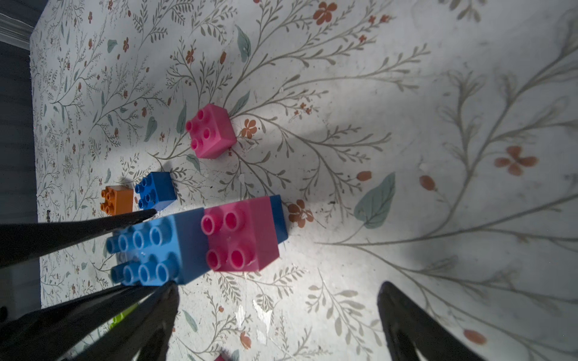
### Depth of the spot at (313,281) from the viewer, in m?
Approximately 0.139 m.

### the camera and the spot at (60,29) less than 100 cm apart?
Yep.

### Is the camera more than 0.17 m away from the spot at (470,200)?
Nope.

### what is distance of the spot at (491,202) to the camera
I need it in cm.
Approximately 9.4 cm.

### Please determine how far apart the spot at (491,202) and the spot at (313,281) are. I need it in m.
Approximately 0.104 m.

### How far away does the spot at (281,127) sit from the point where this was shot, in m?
Approximately 0.151 m.

